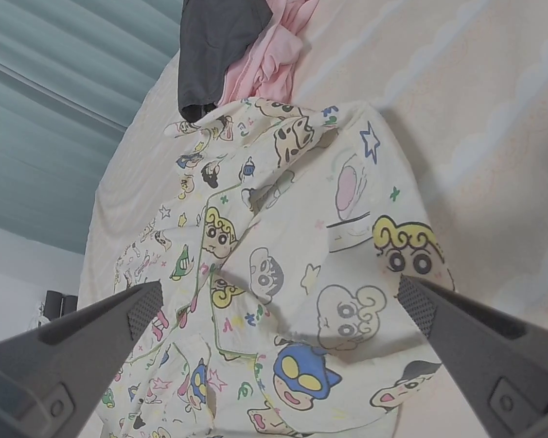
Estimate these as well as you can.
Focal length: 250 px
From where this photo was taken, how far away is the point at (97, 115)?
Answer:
1304 mm.
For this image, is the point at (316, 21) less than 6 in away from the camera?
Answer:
No.
